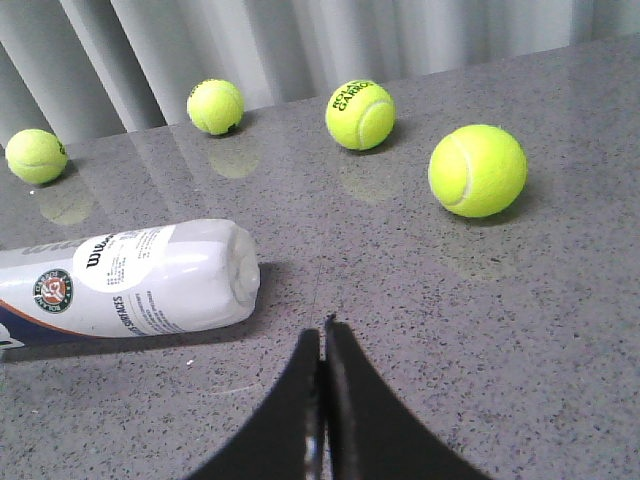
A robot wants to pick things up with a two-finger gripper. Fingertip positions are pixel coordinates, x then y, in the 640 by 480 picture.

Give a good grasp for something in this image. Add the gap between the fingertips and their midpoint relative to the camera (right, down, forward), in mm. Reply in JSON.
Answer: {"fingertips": [[416, 179], [540, 171]], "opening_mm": 83, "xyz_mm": [113, -37, 350]}

